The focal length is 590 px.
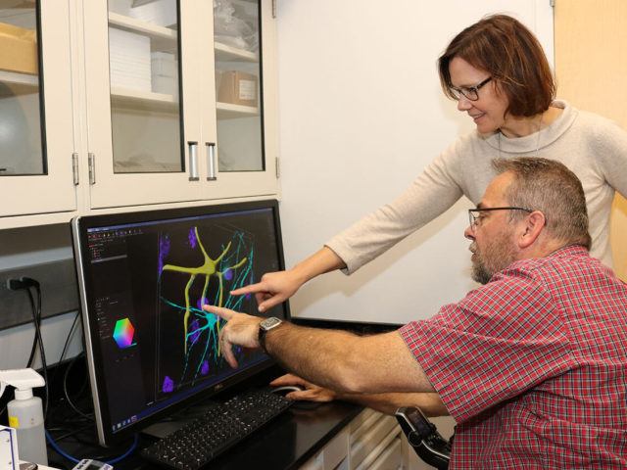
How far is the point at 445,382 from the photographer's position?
1018mm

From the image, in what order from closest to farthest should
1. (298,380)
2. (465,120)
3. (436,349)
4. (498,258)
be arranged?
(436,349)
(498,258)
(298,380)
(465,120)

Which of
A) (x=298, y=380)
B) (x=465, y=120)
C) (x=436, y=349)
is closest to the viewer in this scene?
(x=436, y=349)

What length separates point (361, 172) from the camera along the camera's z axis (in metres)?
2.13

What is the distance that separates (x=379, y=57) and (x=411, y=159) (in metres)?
0.37

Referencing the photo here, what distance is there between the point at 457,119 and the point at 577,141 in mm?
541

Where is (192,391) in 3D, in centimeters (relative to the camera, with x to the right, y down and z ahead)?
(-30, 38, 145)

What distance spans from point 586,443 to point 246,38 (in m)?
1.64

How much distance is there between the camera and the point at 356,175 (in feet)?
7.04

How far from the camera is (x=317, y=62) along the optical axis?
2160mm

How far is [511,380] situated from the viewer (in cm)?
101

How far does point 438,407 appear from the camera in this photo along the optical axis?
1.53 meters

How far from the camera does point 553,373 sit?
1.00m

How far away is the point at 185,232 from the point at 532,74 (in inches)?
36.2

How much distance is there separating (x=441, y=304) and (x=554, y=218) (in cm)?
94

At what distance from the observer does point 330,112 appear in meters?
2.17

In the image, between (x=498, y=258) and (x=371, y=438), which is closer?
(x=498, y=258)

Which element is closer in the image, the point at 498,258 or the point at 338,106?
the point at 498,258

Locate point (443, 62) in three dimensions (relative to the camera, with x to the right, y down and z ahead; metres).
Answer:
(0.34, -0.45, 1.53)

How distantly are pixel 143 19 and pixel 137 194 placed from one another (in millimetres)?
480

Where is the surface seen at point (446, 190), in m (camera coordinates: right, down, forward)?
(0.39, -0.13, 1.73)

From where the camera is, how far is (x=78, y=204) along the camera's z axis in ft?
4.59

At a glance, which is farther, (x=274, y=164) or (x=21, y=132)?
(x=274, y=164)
